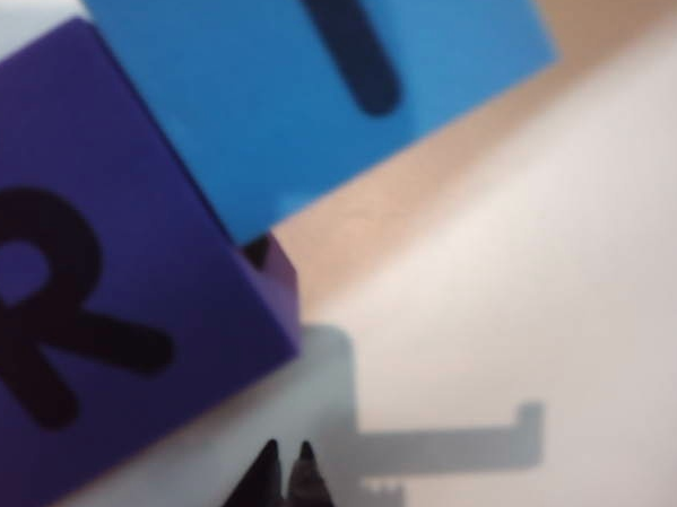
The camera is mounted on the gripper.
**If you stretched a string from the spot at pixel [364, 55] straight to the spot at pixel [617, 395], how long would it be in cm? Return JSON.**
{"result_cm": 11.7}

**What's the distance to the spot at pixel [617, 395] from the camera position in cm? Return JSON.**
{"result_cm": 13.5}

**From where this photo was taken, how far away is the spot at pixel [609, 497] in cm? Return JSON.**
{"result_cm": 14.1}

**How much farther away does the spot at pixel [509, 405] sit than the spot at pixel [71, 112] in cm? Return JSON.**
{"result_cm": 7.0}

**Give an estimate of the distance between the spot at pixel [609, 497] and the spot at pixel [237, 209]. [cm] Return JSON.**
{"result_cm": 13.6}

